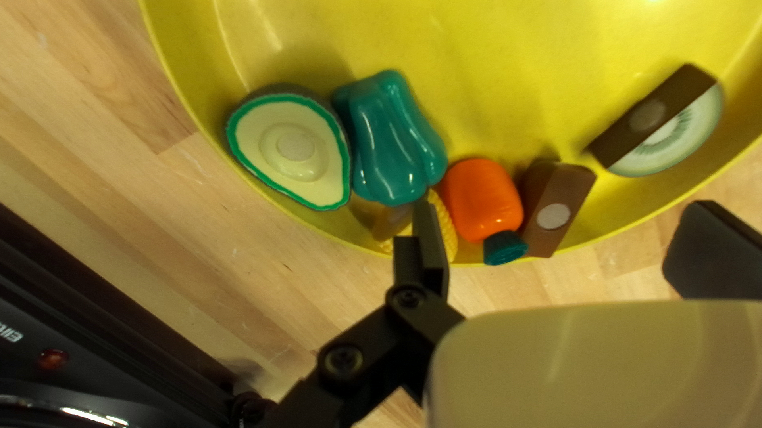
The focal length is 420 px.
[INFO] length (the teal pepper): 57 mm
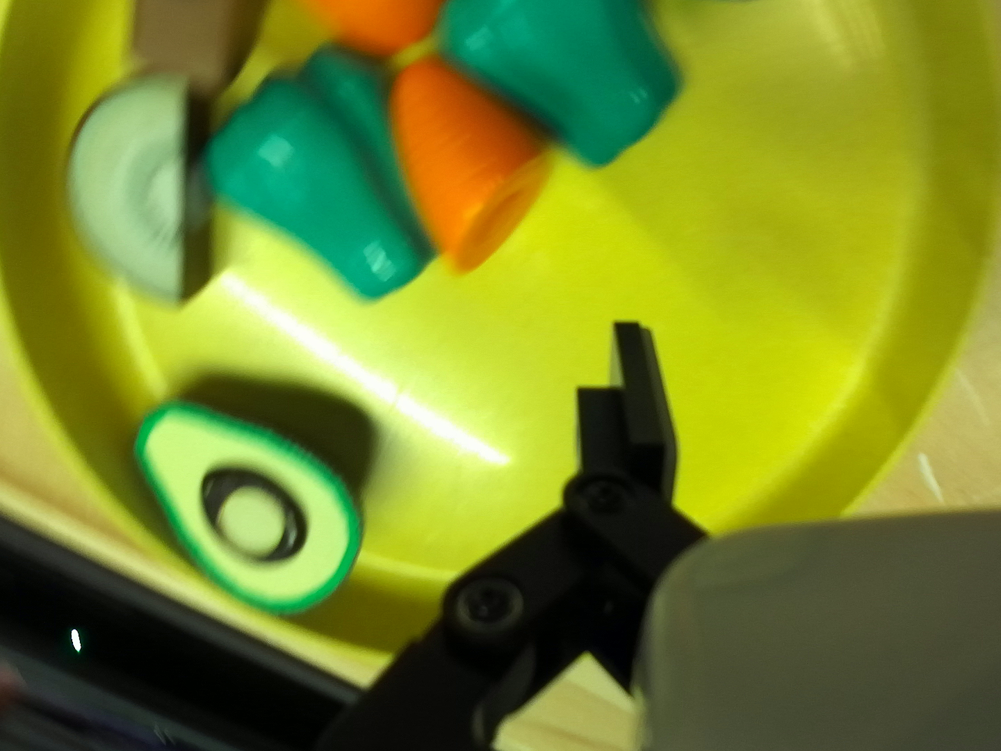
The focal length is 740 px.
[INFO] length (the pale round slice): 46 mm
